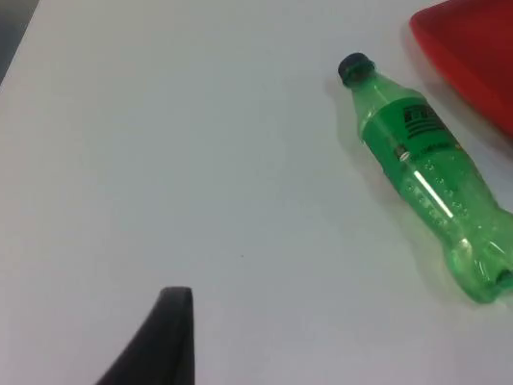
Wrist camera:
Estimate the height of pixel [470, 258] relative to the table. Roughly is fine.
0.04 m
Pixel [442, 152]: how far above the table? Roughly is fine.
0.06 m
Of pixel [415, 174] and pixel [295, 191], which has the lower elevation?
Pixel [295, 191]
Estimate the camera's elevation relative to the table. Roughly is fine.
0.39 m
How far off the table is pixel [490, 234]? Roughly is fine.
0.05 m
